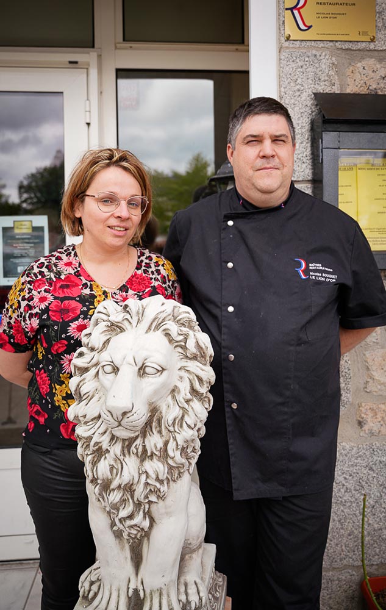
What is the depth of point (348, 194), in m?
2.256
